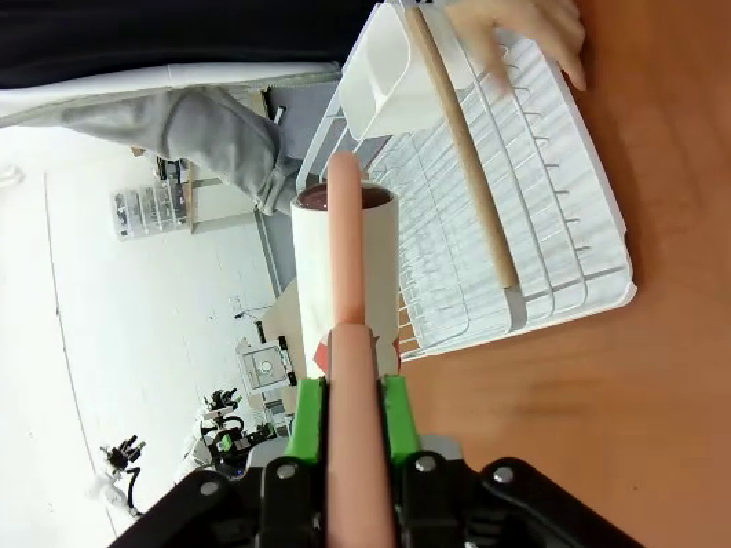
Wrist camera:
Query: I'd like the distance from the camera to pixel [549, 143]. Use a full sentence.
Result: Pixel [549, 143] appears at a camera distance of 44.3 cm.
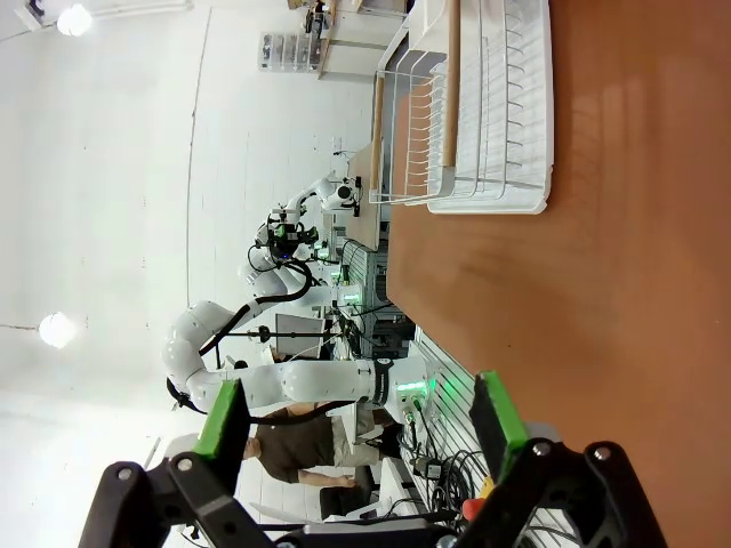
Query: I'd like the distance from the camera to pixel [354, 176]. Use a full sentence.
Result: Pixel [354, 176] appears at a camera distance of 278.0 cm.
